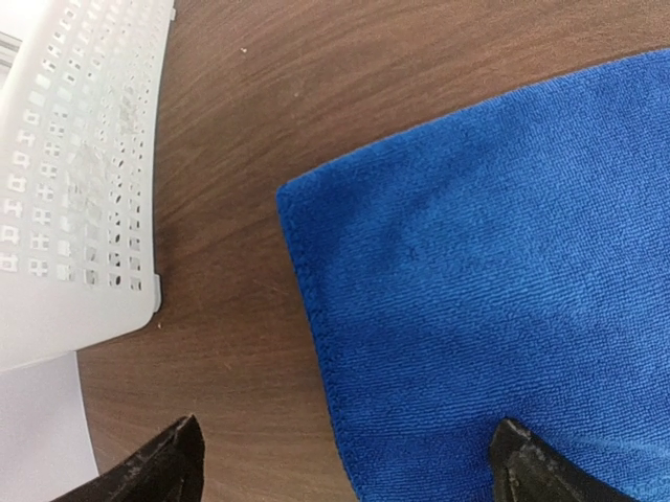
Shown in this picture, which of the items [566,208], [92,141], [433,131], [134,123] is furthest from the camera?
[134,123]

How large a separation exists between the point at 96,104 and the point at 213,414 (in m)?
0.170

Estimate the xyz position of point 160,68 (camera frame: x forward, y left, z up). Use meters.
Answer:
(0.201, 0.130, 0.137)

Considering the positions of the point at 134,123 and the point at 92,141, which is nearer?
the point at 92,141

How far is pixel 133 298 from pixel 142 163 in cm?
7.8

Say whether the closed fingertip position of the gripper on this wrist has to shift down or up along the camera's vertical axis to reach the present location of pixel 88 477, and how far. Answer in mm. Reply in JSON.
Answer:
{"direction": "down", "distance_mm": 140}

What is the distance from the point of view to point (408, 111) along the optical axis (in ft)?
0.399

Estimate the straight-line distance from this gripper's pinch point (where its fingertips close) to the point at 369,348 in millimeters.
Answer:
33

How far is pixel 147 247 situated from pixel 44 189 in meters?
0.069

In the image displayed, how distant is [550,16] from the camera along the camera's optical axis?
0.319 feet

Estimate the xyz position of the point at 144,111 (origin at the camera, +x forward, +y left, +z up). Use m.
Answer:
(0.181, 0.123, 0.093)

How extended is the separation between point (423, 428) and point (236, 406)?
0.284ft

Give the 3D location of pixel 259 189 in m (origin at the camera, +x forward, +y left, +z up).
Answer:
(0.151, 0.038, 0.032)

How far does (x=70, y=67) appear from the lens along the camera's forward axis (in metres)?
0.120

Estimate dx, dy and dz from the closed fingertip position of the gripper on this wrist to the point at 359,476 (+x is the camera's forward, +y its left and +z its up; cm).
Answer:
(1.7, -0.5, -2.4)

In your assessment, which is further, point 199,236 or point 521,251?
point 199,236

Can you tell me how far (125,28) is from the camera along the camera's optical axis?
16.2 centimetres

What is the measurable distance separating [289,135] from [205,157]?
0.185 feet

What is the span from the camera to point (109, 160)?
14.8 cm

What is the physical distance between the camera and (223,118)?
6.71 inches

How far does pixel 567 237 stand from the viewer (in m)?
0.089

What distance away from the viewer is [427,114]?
0.118 meters

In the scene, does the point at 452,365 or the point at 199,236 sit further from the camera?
the point at 199,236

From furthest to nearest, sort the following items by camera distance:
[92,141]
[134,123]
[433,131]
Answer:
[134,123] → [92,141] → [433,131]

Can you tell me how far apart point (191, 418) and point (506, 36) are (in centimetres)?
17.0

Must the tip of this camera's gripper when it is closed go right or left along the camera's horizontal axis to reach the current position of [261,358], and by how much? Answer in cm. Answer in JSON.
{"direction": "left", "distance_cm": 3.6}

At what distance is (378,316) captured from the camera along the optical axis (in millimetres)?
114
